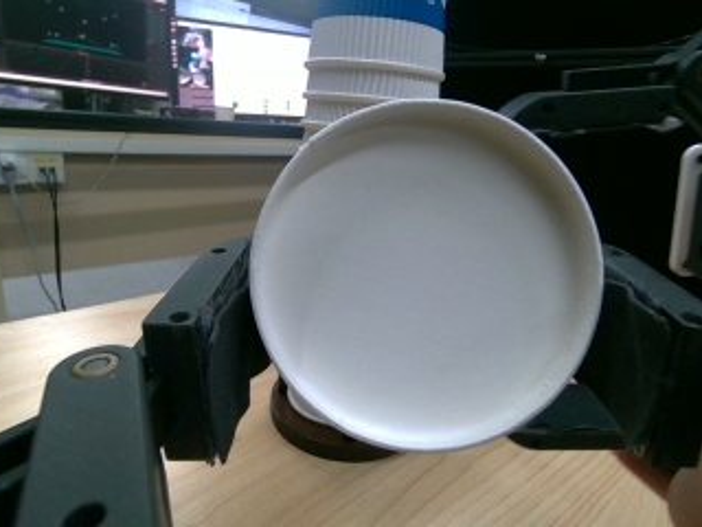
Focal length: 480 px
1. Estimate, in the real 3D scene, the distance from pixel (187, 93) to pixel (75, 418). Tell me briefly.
They're about 2.04 m apart.
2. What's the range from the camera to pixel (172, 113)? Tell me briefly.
Close to 1.87 m.
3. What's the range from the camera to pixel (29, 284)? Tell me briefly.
Its depth is about 1.39 m.
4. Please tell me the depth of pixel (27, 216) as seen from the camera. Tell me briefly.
Approximately 1.31 m.
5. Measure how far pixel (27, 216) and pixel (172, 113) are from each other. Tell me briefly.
approx 0.75 m
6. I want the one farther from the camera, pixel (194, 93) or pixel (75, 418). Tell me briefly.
The farther one is pixel (194, 93).
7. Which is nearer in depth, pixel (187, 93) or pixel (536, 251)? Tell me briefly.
Going with pixel (536, 251).
